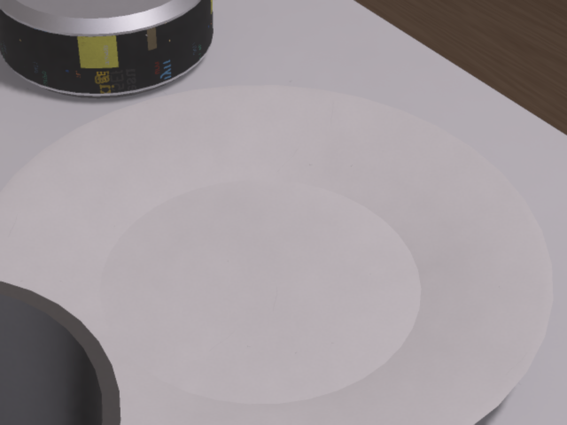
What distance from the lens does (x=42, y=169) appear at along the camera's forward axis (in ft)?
1.281

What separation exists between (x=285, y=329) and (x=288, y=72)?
0.143 m

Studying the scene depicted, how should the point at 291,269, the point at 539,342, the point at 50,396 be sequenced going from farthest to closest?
the point at 291,269 > the point at 539,342 > the point at 50,396

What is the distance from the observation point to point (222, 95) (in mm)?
424

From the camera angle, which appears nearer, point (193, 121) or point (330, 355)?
point (330, 355)

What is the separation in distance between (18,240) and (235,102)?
9.8 cm

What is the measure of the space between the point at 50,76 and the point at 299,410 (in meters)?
0.180

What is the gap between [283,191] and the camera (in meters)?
0.403

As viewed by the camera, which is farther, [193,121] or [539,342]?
[193,121]

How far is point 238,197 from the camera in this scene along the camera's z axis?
0.400 metres

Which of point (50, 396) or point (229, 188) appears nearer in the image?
point (50, 396)

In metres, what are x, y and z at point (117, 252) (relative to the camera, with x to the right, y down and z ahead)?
(-0.053, 0.013, 0.378)

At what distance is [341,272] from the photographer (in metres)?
0.373

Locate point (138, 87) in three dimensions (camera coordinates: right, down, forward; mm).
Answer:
(-54, -47, 445)

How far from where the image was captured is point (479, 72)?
2.007m

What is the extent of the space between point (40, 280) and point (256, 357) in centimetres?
7.0

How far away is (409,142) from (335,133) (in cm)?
2.6

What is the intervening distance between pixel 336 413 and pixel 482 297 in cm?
6.2

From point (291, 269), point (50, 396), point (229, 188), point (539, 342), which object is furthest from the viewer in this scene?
point (229, 188)

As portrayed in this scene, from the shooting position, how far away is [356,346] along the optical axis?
34.9cm

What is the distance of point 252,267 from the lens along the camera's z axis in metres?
0.374

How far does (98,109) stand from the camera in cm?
44.4

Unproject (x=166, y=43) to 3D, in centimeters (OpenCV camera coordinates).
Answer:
(-4.4, -6.3, 44.0)
